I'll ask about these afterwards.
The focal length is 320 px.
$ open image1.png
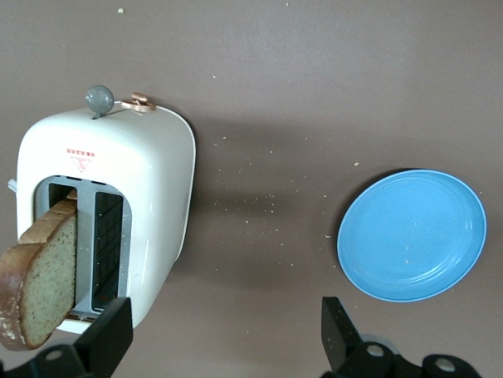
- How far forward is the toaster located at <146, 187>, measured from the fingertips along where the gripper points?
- approximately 11.7 cm
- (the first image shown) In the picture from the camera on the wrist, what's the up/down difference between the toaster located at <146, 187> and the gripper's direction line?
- 4.8 cm up
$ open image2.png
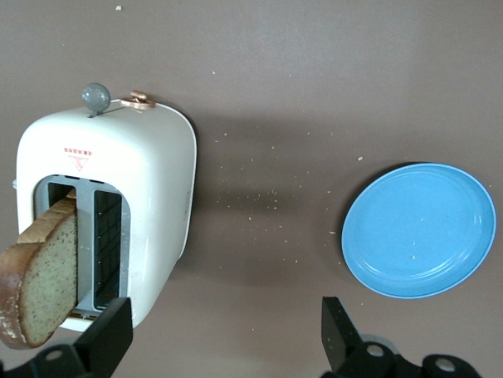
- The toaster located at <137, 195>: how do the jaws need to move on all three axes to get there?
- 8.5 cm to the left; 4.1 cm up; 11.6 cm forward
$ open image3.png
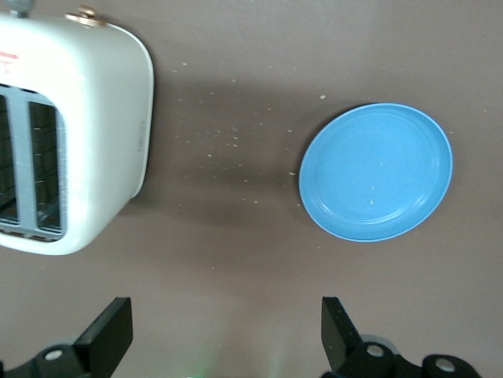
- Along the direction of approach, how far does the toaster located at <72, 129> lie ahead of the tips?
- approximately 11.4 cm
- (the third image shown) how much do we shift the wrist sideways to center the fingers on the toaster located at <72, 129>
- 13.8 cm to the left
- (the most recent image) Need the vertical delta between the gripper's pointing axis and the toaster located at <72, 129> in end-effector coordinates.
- 9.7 cm up
